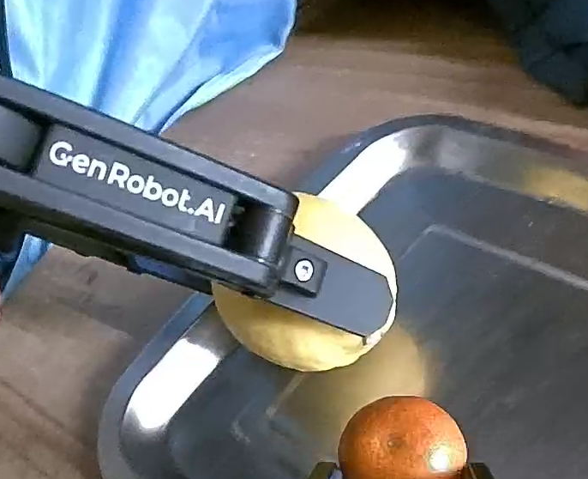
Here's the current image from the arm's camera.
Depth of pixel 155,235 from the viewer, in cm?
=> about 11.5 cm
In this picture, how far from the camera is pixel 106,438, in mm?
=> about 214 mm
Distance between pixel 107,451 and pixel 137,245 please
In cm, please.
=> about 12.4 cm
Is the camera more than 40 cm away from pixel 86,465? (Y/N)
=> N
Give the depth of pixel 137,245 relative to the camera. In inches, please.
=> about 4.5 in
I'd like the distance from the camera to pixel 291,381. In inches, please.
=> about 8.8 in
